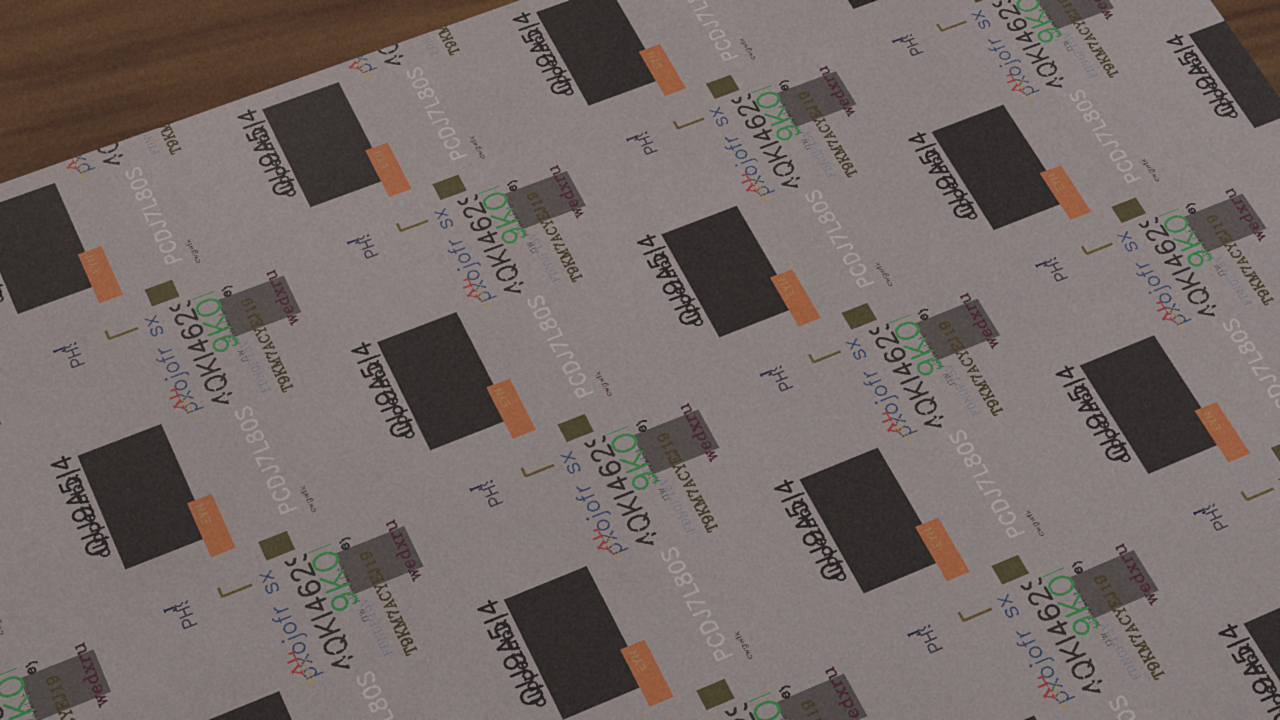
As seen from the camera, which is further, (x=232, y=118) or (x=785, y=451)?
(x=232, y=118)

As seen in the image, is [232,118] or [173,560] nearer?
[173,560]

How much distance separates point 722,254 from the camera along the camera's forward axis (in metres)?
0.48

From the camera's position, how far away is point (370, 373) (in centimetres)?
47.1

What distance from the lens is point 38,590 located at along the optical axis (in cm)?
44.9

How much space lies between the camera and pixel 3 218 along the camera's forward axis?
0.48 m

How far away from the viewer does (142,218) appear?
48.6 centimetres

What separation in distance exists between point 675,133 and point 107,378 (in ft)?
0.35

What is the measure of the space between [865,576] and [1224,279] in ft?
0.28

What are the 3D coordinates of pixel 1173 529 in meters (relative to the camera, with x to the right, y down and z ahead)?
(0.085, 0.027, 0.460)

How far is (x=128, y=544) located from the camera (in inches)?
17.87

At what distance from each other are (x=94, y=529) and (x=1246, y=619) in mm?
182

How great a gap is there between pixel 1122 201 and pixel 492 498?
121mm

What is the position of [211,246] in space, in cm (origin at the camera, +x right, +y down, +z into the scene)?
(-7.2, -1.9, 48.3)

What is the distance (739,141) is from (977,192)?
0.137ft

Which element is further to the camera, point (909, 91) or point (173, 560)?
point (909, 91)

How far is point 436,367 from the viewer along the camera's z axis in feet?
1.55

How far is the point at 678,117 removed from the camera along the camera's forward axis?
1.638 feet

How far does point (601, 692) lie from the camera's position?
443 millimetres

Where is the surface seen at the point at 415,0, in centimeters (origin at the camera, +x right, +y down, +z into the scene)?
(-4.0, -6.4, 51.1)
